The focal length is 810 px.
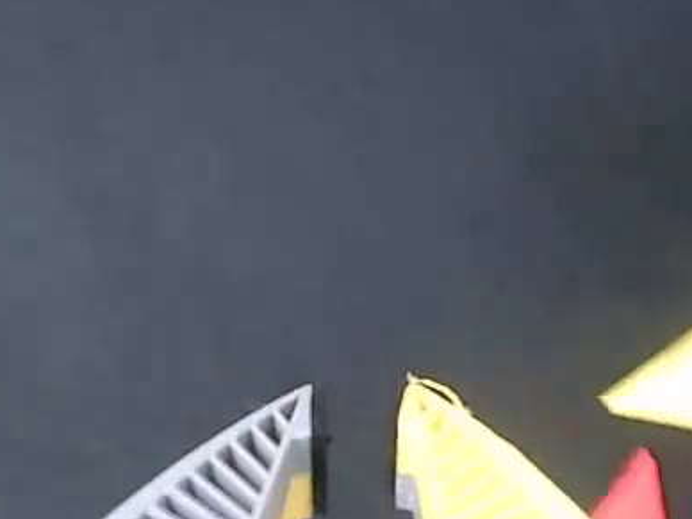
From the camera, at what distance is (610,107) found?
25.8 centimetres

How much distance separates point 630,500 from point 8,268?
22.2cm

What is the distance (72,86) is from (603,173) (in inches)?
7.33

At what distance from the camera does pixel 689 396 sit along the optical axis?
9.49 inches

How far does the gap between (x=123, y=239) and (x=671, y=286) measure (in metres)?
0.181

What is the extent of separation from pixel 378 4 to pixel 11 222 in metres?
0.150

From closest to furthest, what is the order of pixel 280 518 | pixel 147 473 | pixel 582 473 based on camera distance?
pixel 280 518 → pixel 582 473 → pixel 147 473

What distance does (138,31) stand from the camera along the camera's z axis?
292mm

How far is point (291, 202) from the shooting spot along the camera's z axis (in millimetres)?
274

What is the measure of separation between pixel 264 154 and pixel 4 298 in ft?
0.347

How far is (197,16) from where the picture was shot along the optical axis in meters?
0.288

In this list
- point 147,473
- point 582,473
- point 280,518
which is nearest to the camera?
point 280,518

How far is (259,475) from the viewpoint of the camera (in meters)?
0.103

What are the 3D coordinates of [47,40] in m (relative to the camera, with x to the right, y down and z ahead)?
(-0.108, -0.079, 0.299)

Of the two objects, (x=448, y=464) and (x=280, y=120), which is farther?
(x=280, y=120)

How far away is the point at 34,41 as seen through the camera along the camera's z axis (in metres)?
0.299

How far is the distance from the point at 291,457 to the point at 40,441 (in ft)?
0.659

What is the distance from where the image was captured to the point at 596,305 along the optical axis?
0.825ft

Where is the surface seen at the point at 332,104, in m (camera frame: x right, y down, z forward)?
(-0.004, -0.052, 0.276)

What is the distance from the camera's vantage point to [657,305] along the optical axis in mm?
248

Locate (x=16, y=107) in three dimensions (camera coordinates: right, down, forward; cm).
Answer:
(-11.8, -5.4, 29.8)

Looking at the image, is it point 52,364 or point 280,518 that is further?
point 52,364

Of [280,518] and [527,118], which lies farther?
[527,118]
